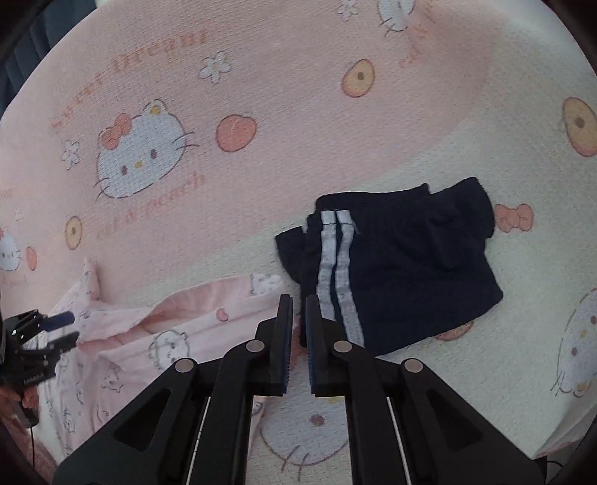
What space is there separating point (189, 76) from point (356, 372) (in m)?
0.445

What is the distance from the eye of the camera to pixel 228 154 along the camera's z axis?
34.5cm

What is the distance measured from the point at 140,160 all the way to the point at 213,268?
10.01 inches

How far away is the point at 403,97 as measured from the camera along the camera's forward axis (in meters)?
0.308

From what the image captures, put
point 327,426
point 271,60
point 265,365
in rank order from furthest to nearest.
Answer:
1. point 271,60
2. point 327,426
3. point 265,365

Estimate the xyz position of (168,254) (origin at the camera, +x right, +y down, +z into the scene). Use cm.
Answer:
(-18.8, 1.1, 29.6)

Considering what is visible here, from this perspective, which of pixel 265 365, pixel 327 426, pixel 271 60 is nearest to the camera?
pixel 265 365

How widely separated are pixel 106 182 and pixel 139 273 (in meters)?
0.200

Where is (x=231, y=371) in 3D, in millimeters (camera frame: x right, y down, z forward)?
(-22, 41, 66)

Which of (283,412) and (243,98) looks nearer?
(283,412)

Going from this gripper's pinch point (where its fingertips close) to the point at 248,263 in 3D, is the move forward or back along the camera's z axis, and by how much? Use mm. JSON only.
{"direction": "forward", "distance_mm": 135}

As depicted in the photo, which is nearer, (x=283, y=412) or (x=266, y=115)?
(x=283, y=412)

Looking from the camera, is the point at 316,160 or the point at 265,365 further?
the point at 316,160

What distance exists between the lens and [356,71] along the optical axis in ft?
1.015

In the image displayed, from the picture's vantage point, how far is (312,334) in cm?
9.2

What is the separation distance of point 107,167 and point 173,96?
178mm

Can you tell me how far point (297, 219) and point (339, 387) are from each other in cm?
23.3

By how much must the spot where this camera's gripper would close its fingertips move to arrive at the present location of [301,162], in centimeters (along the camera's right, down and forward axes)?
(0.5, -16.5, 20.2)

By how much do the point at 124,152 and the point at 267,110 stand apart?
0.888 ft

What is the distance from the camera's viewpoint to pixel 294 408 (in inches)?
6.57

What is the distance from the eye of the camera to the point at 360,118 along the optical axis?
33.1cm

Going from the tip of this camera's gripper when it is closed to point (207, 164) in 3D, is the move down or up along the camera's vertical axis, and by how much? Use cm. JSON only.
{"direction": "up", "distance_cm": 17.3}

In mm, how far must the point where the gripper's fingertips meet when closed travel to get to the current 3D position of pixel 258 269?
137

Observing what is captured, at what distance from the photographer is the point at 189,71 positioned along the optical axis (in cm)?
27.4

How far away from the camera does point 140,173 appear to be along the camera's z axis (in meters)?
0.322

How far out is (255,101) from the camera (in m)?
0.325

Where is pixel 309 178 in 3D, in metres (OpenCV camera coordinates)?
(0.017, -0.098, 0.318)
